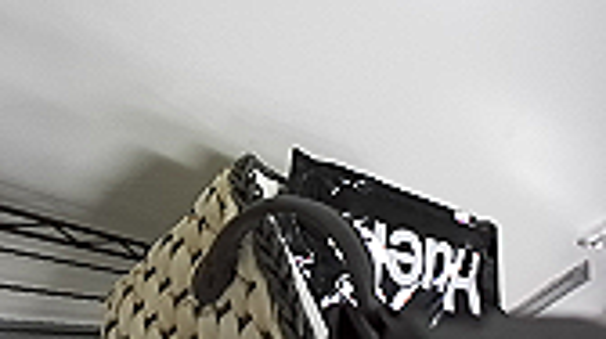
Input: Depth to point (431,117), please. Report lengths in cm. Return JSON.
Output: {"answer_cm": 47.1}
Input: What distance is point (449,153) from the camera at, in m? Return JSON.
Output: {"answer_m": 0.539}
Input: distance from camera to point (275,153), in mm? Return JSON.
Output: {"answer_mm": 413}
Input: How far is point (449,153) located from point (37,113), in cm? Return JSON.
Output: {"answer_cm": 54.6}
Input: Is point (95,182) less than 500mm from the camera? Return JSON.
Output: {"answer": true}
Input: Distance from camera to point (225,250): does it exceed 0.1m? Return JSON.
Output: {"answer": true}
